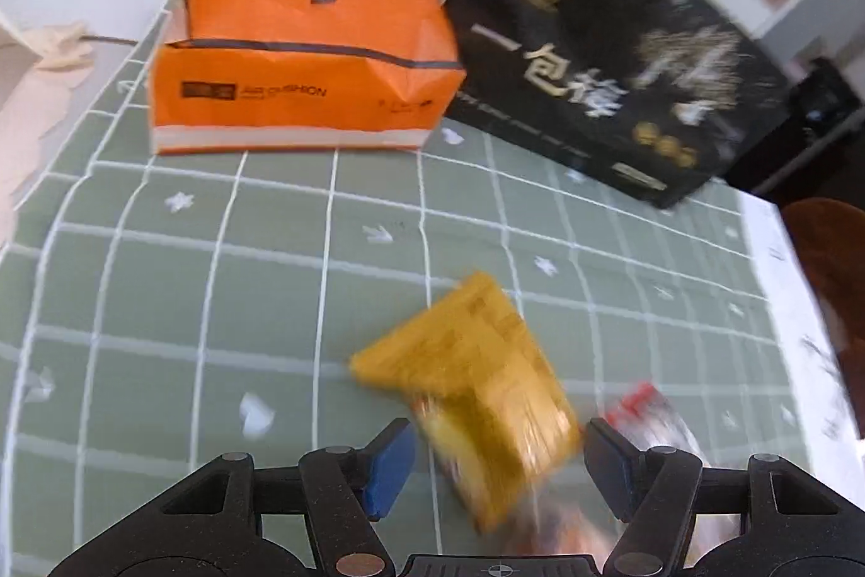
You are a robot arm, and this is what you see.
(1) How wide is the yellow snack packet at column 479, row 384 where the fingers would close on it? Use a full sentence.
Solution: A grasp on the yellow snack packet at column 479, row 384 requires a jaw opening of about 3.4 inches.
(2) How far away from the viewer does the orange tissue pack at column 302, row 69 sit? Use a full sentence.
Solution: In camera coordinates, the orange tissue pack at column 302, row 69 has a depth of 7.0 inches.
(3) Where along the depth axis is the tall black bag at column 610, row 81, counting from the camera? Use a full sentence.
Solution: From where the picture was taken, the tall black bag at column 610, row 81 is about 10.9 inches away.
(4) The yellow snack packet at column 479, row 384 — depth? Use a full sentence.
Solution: From the viewpoint of this photo, the yellow snack packet at column 479, row 384 is 7.2 inches away.
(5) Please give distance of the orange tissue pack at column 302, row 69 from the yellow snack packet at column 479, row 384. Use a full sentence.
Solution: The orange tissue pack at column 302, row 69 and the yellow snack packet at column 479, row 384 are 6.3 inches apart.
